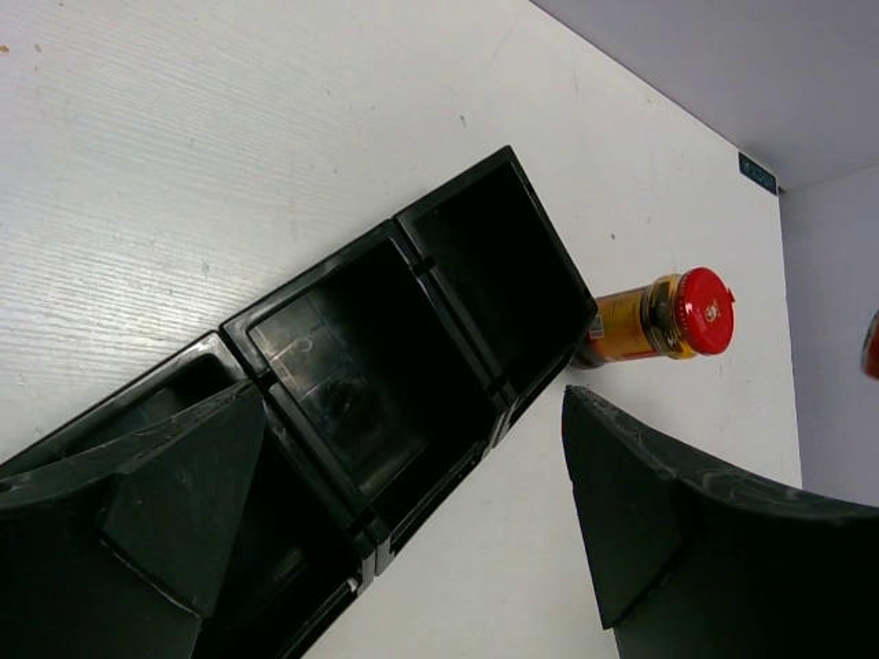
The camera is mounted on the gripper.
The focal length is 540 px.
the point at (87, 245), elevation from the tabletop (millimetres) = 0
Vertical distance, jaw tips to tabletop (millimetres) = 214
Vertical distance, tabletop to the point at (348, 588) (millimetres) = 49
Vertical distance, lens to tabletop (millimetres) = 342
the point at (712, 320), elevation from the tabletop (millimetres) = 135
